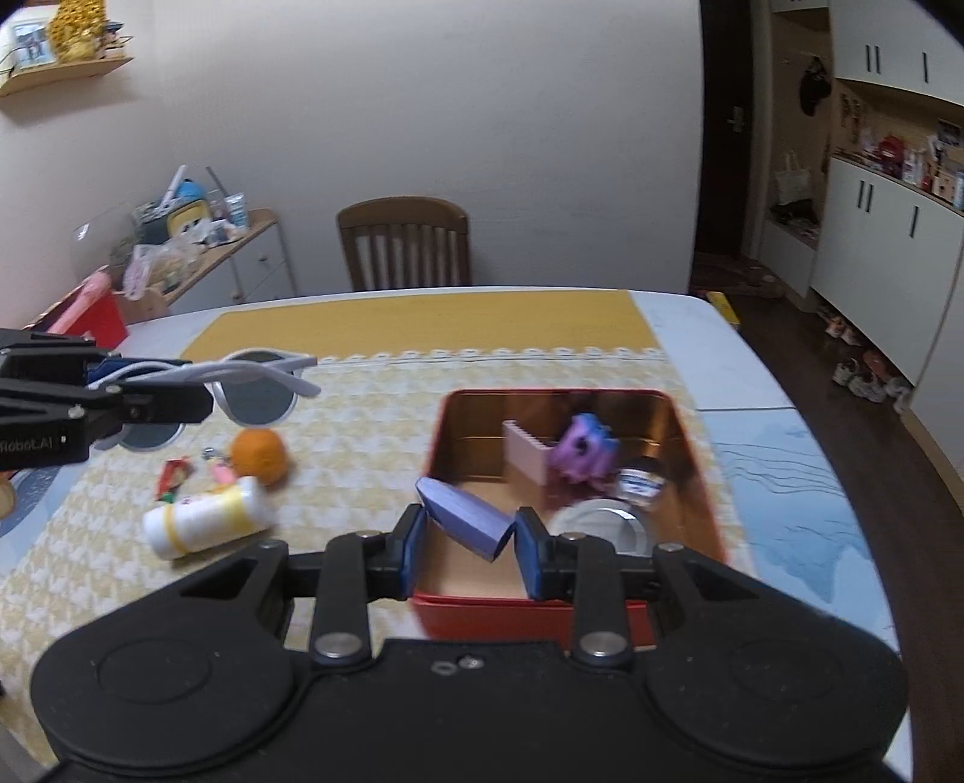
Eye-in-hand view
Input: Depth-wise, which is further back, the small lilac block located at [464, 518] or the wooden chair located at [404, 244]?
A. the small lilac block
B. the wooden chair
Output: B
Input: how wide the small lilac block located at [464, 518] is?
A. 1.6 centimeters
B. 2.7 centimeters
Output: A
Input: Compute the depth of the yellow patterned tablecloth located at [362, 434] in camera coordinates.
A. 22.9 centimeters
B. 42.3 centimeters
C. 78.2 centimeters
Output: B
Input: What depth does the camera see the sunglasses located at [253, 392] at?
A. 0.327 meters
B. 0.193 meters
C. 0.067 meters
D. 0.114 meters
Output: B
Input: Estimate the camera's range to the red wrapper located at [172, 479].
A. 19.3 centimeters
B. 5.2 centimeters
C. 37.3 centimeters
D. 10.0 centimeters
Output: C
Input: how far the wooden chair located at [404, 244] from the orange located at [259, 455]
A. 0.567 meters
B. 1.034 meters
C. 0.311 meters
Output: B
